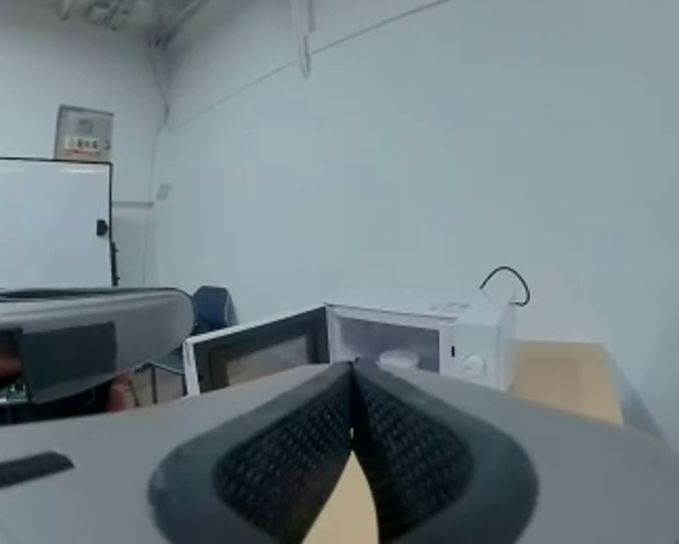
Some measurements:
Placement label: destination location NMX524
Guess how far pixel x=62, y=204 is from the lens. No need to be exact.
Answer:
1.6 m.
Tell me the distance from the viewpoint to pixel x=474, y=76. No need to be exact.
Answer:
0.9 m.
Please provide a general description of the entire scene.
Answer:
The photo shows a room with pale walls, in which a white microwave with its door open stands on a light wood-coloured surface. A gripper with dark, textured fingers fills the foreground, and part of another grey device is visible at the left. A whiteboard and a dark blue chair can be seen in the background.
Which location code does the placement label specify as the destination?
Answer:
The placement label specifies the location code NMX524.
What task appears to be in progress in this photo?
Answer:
A gripper appears to be placing an item into, or removing one from, an open microwave.
Does the microwave at x=413, y=341 or pixel x=225, y=133 sit farther from the camera?
Answer:
Pixel x=225, y=133.
How much distance separates the camera from pixel x=324, y=162? No need to be exact.
Answer:
1.3 m.
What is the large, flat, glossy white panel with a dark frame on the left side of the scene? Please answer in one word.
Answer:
Whiteboard
